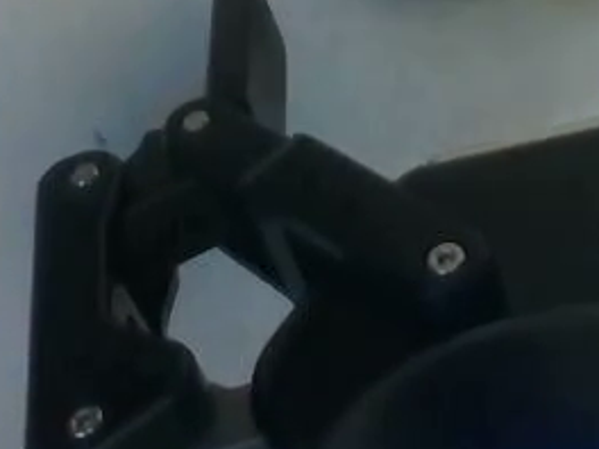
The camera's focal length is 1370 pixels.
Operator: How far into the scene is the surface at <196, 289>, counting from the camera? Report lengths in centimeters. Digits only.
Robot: 34.3
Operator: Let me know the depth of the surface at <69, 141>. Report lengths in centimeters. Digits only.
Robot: 31.1
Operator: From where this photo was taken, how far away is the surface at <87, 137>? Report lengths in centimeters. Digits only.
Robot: 31.1
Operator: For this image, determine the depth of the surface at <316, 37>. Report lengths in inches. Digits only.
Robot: 11.7
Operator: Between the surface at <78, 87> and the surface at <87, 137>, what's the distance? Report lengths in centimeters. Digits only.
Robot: 1.4
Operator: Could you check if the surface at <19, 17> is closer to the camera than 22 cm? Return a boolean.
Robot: False
